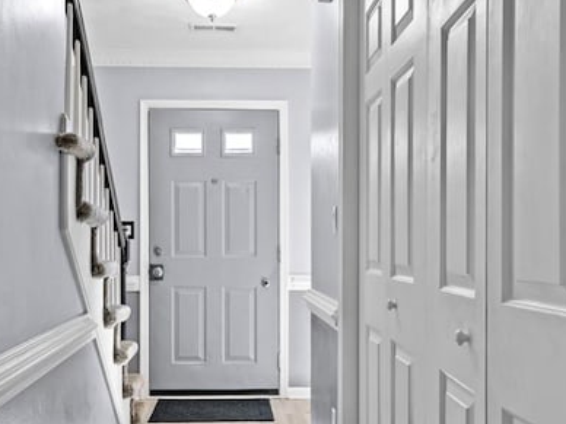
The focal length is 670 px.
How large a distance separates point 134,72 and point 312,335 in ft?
8.33

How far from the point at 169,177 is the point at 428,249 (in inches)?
132

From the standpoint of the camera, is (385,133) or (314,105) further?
(314,105)

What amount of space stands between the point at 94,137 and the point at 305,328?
267 cm

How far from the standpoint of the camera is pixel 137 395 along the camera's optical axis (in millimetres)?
3288

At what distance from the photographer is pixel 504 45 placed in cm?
125

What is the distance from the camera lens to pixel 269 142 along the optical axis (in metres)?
4.90

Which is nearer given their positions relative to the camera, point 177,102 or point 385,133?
point 385,133

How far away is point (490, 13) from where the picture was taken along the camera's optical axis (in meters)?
1.31

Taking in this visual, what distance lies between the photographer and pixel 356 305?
244 cm

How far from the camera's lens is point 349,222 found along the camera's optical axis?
247cm

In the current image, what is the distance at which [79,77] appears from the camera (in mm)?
2292

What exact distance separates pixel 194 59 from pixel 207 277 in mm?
1574

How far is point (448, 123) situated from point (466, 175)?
180 mm

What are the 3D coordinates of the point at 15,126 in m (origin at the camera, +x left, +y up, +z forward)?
(0.62, 0.20, 1.52)

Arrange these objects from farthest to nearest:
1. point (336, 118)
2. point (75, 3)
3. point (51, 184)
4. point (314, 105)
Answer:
point (314, 105) → point (336, 118) → point (75, 3) → point (51, 184)

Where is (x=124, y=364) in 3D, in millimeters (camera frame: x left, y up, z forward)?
(747, -723, 3080)

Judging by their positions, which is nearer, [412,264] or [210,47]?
[412,264]

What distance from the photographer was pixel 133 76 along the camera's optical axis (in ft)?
15.8

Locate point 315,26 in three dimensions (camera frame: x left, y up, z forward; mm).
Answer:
(-150, 866, 3198)

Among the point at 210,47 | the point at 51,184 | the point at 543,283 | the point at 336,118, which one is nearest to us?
the point at 543,283

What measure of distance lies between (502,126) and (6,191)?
40.4 inches

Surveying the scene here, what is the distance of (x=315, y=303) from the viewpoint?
296cm
